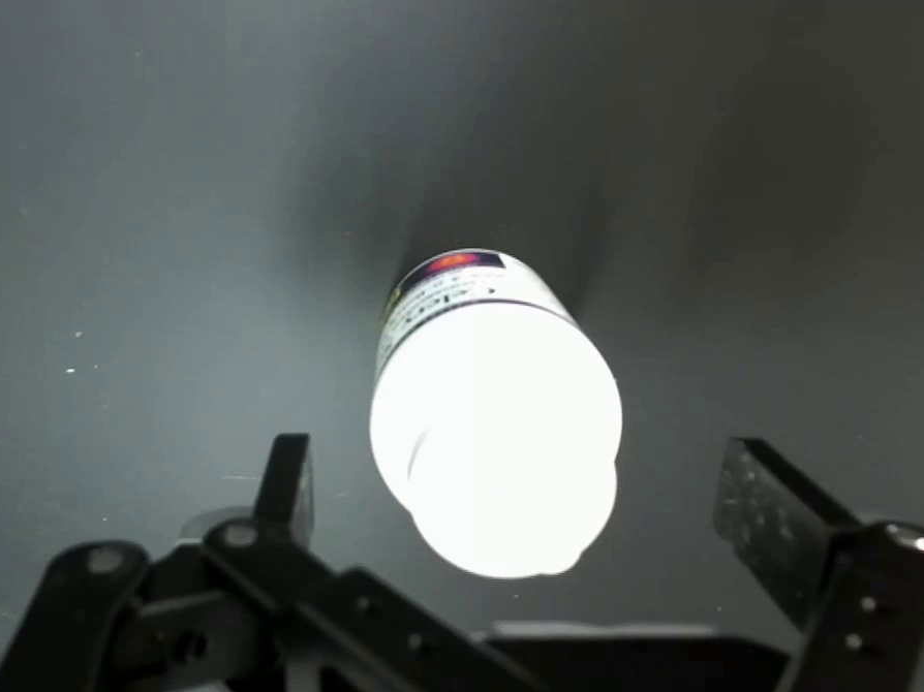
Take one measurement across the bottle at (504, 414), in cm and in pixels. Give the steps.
Physical span ~ 5.2 cm
Endpoints: (371, 403), (622, 425)
Apparent span = sqrt((622 - 371)**2 + (425 - 403)**2) = 252 px
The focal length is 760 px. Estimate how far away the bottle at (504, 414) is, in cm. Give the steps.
Distance = focal length * physical span / apparent span = 760 * 5.2 / 252 = 15.7 cm
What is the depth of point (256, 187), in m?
0.22
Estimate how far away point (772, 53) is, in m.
0.21
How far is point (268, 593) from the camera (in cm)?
9.9
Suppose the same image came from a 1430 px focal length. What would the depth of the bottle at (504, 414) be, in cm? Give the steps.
Distance = focal length * physical span / apparent span = 1430 * 5.2 / 252 = 29.5 cm
